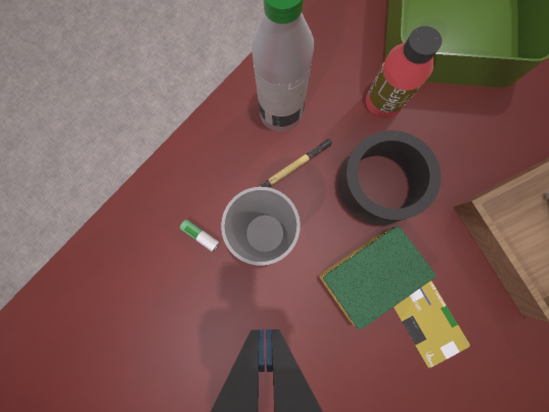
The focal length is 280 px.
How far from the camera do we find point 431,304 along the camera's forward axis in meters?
0.331

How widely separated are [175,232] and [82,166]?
3.569 feet

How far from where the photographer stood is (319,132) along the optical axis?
1.221ft

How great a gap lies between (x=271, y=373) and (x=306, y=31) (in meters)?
0.347

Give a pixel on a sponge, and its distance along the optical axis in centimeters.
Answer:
(377,276), 30.4 centimeters

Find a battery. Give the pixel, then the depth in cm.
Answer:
[199,235], 33.5 cm

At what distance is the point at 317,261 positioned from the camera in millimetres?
342

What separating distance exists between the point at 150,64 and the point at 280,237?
4.104 ft

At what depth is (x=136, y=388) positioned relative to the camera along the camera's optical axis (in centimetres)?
31.8

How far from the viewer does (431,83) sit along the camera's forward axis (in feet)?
1.254

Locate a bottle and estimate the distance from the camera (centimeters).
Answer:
(282, 53), 24.2 centimeters

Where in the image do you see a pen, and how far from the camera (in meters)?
(296, 164), 0.355 meters

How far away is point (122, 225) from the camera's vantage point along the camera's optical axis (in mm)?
353

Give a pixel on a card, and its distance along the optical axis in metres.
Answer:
(431,325), 0.327 metres

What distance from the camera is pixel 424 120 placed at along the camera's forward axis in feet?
1.224

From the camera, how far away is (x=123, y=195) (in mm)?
360

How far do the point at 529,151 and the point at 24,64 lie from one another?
1.794 meters

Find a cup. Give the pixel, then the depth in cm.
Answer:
(261, 226), 34.7 cm

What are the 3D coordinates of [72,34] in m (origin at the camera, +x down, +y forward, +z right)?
(-0.779, 1.288, -0.924)

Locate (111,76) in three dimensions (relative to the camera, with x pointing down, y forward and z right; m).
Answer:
(-0.569, 1.246, -0.718)
